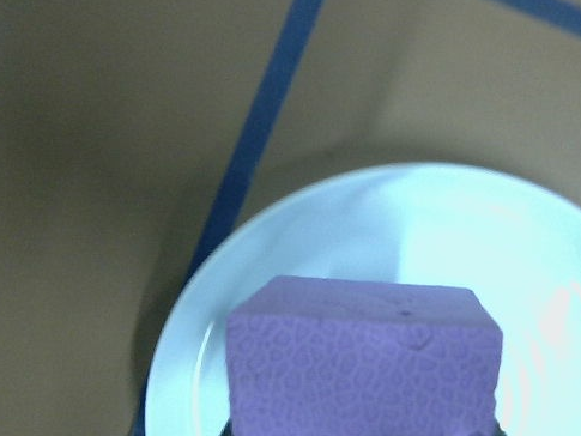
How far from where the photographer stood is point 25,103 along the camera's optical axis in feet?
0.662

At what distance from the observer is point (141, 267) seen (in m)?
0.208

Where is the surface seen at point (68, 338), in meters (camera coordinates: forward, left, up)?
(0.213, 0.084, -0.046)

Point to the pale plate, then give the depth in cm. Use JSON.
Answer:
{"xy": [574, 334], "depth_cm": 19.7}

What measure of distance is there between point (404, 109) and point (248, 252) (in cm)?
7.5

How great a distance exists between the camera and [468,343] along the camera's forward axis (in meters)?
0.115

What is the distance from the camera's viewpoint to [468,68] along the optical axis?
194 millimetres

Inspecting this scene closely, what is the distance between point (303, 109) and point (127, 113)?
0.063 m

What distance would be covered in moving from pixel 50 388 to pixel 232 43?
14.7 centimetres

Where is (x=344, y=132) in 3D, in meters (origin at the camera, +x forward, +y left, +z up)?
(0.198, -0.019, 0.031)

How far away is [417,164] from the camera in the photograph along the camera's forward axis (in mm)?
186

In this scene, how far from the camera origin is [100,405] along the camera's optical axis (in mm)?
216

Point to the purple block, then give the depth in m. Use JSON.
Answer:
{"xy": [361, 399], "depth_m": 0.120}

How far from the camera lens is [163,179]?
0.203 m

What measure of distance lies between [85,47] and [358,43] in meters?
0.096

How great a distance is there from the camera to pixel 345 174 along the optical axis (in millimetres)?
200

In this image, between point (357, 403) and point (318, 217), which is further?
point (318, 217)
